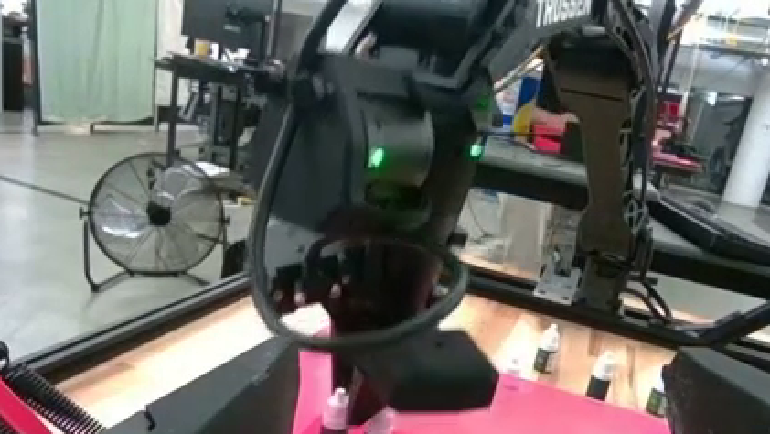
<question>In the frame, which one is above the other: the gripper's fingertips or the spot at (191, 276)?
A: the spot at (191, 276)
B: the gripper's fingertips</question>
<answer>A</answer>
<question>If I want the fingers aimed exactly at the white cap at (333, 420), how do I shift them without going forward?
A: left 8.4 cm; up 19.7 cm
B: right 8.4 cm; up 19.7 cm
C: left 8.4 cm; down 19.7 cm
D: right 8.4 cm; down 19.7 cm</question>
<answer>C</answer>
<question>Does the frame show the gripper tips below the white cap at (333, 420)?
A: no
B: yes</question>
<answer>A</answer>
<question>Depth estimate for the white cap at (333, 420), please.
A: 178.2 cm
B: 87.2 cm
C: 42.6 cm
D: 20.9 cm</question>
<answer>C</answer>
